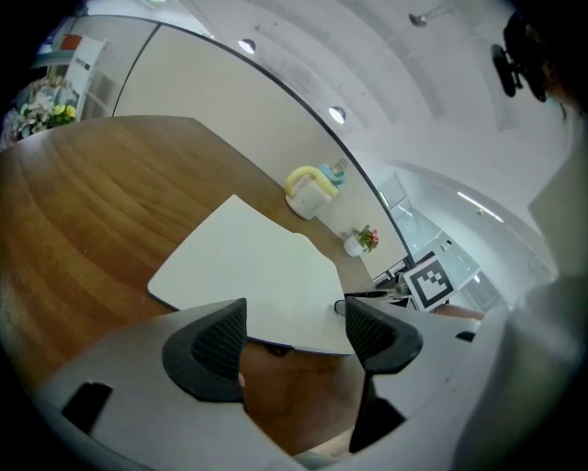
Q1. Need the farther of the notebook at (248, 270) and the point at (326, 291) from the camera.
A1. point at (326, 291)

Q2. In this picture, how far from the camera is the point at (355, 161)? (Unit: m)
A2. 0.490

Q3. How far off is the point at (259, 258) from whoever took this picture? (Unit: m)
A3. 0.180

